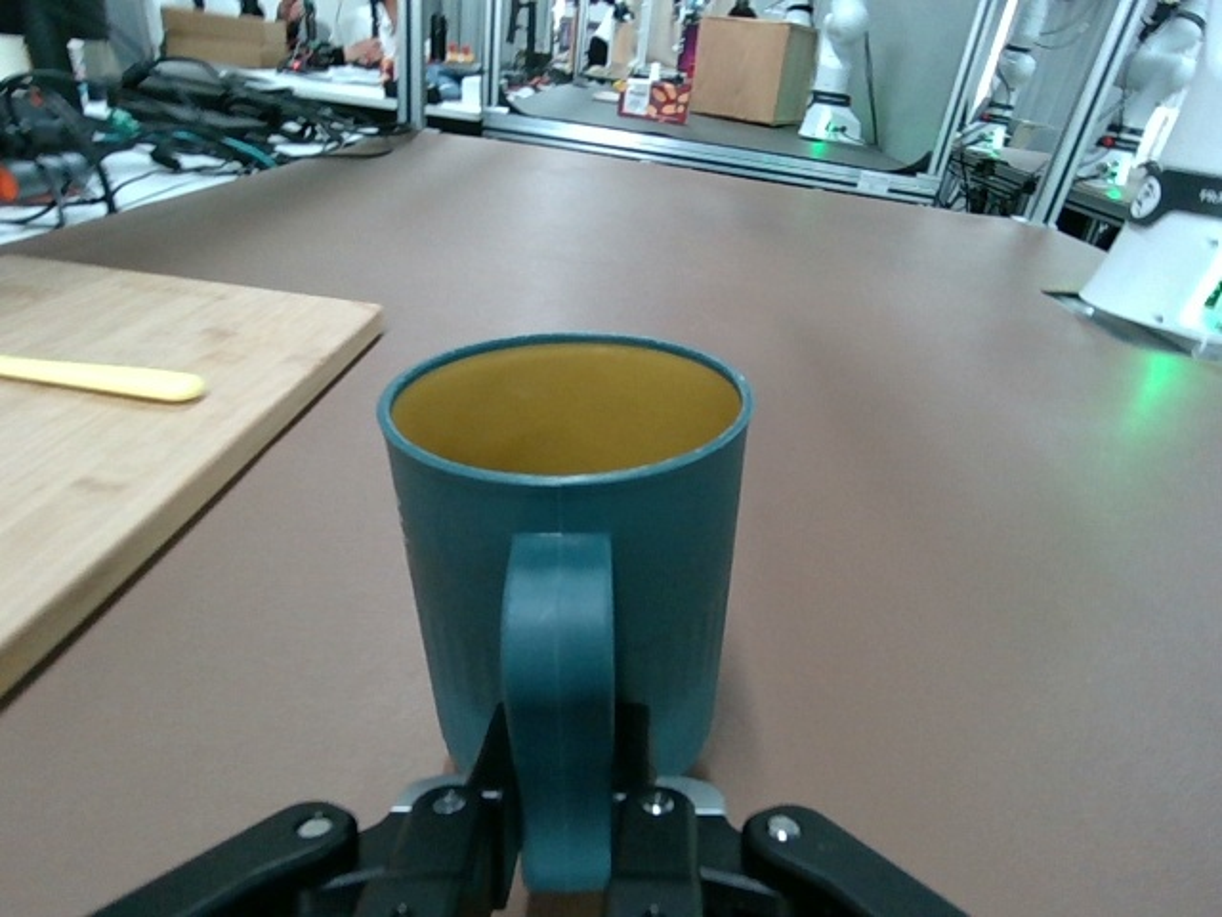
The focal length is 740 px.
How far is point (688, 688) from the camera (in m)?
0.168
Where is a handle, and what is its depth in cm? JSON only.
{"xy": [558, 616], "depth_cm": 12.0}
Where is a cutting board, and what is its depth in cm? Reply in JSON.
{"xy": [104, 472], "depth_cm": 27.6}
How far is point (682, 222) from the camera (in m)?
0.939
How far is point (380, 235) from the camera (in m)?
0.689
